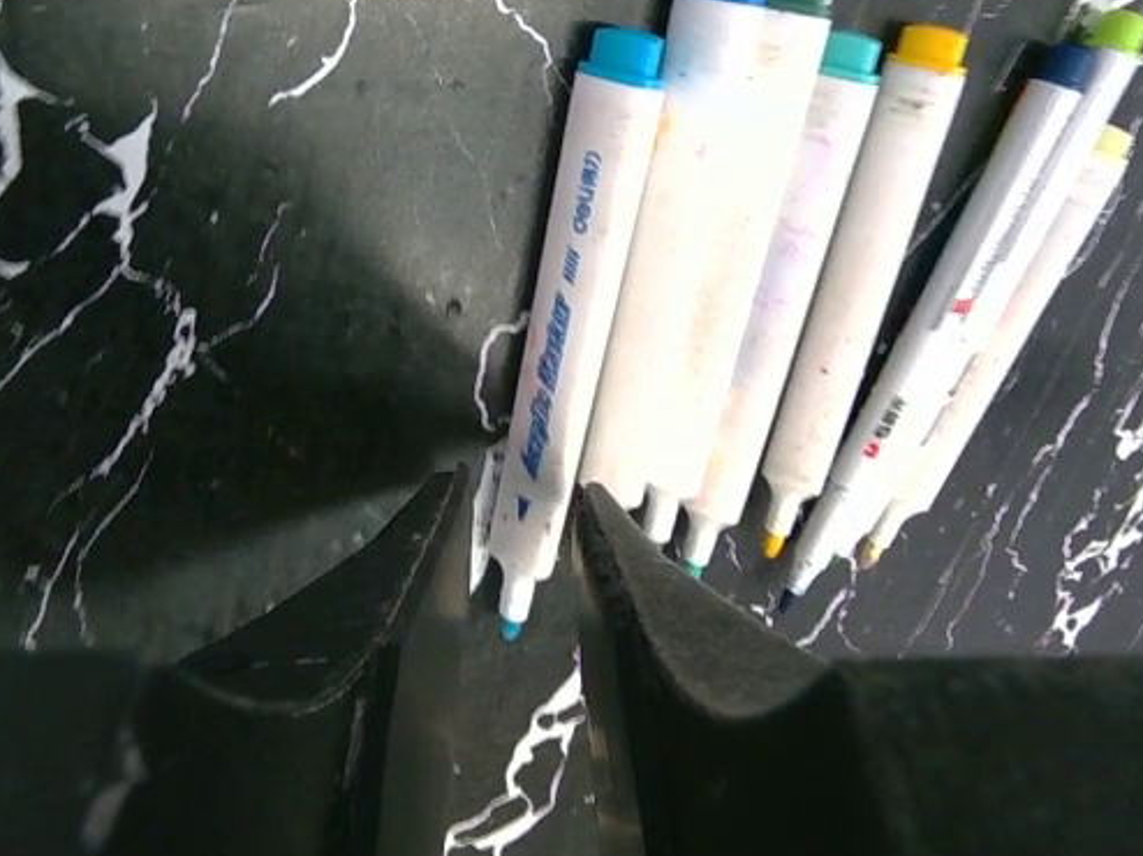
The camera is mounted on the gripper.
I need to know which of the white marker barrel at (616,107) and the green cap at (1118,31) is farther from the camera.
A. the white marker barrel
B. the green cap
B

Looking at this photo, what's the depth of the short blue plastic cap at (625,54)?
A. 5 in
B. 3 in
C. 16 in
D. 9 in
A

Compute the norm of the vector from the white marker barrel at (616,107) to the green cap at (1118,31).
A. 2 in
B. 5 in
B

